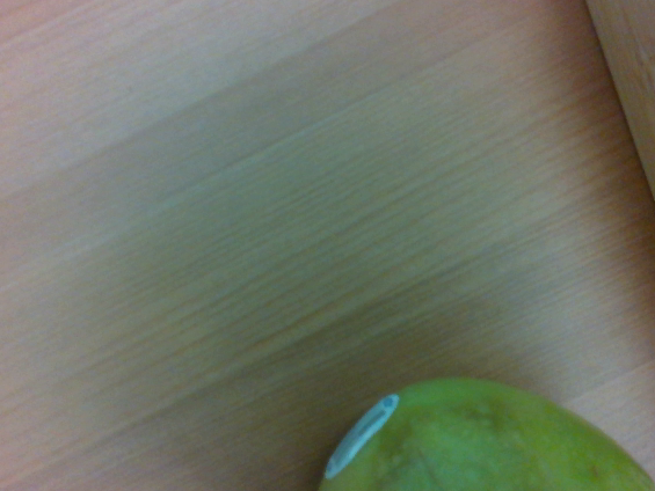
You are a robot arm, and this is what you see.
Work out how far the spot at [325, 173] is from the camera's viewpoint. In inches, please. 6.3
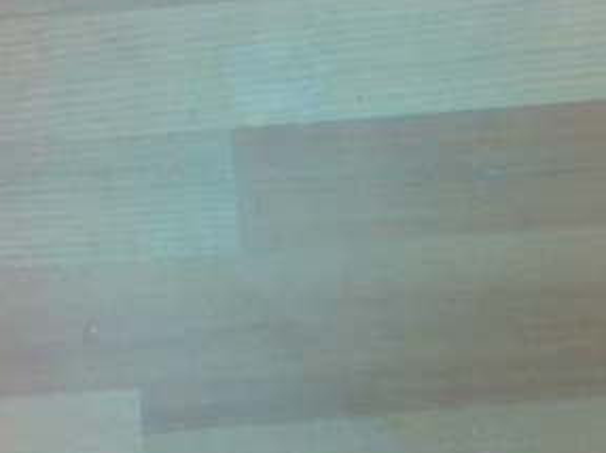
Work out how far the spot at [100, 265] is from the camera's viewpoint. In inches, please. 17.5
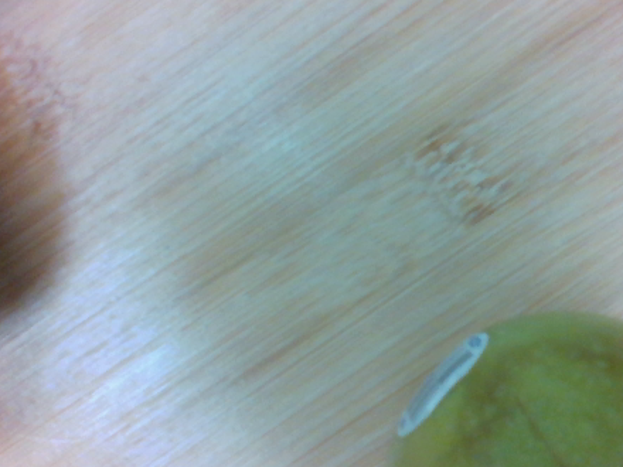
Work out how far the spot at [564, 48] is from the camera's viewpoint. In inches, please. 6.6
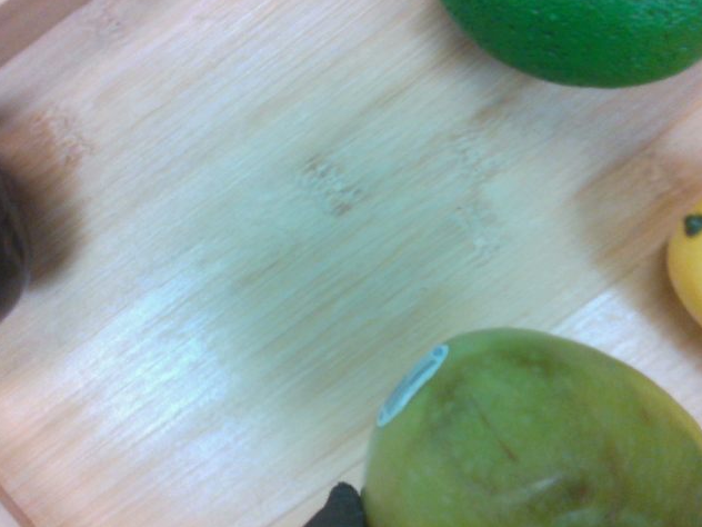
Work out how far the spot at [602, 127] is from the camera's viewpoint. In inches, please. 8.9
